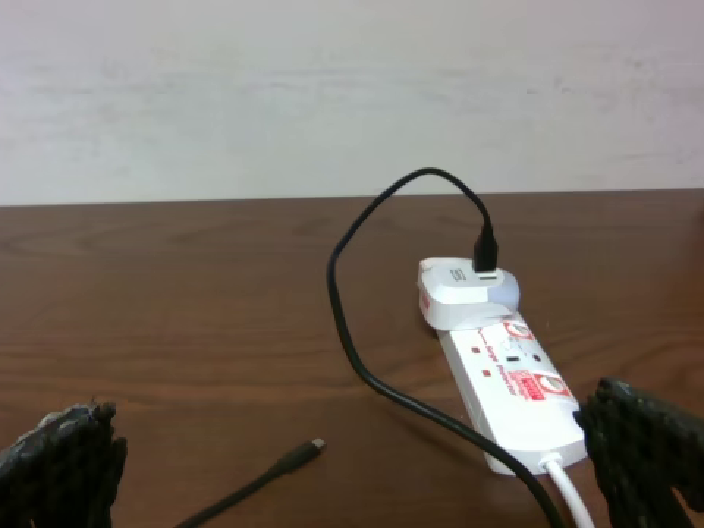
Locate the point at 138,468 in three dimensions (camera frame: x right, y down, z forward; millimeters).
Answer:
(-125, 120, 272)

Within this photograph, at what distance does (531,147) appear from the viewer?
1.984 feet

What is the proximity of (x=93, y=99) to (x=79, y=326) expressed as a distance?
291mm

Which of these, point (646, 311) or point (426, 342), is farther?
point (646, 311)

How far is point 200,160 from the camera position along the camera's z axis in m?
0.577

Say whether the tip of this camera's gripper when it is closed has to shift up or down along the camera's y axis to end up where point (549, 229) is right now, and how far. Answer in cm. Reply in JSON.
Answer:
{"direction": "up", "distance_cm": 7.3}

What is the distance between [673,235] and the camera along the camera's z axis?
533 millimetres

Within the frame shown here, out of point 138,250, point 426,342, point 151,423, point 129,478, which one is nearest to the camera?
point 129,478

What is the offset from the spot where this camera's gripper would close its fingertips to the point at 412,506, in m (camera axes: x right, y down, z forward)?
(0.037, 0.097, 0.164)

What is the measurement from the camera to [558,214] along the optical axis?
1.885 ft

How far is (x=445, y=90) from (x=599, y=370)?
0.354 metres

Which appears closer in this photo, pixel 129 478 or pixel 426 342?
pixel 129 478

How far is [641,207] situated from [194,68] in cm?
55.9

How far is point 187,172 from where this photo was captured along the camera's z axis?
1.913ft

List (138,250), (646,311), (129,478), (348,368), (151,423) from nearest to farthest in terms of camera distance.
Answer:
(129,478)
(151,423)
(348,368)
(646,311)
(138,250)

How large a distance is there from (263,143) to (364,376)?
35.5 centimetres

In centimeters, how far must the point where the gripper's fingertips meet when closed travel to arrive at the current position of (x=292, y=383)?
24.7

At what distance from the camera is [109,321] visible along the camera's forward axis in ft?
1.269

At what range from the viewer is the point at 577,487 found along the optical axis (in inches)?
10.36

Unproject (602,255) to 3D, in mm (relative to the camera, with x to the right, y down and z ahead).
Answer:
(255, -8, 493)

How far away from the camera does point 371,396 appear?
32.4 cm

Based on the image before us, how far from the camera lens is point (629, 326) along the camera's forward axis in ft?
1.290

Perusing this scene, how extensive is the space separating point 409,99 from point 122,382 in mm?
426

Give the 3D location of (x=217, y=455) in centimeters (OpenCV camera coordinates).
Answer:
(-8.1, 11.5, 28.3)

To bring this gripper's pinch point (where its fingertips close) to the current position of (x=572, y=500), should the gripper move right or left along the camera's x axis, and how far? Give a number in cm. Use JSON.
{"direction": "right", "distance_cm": 11.5}

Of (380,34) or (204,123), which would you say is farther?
(204,123)

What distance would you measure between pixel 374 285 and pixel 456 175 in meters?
0.246
